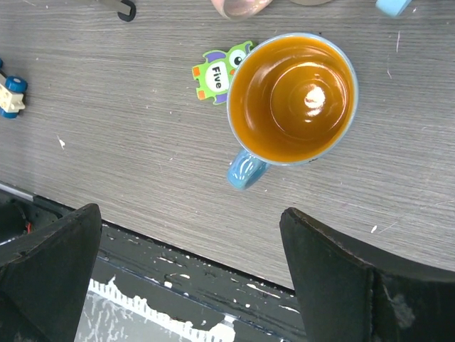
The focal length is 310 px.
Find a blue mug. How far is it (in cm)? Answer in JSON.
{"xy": [293, 99], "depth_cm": 29.9}
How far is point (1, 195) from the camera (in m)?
0.548
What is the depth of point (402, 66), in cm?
26.3
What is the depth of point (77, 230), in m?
0.119
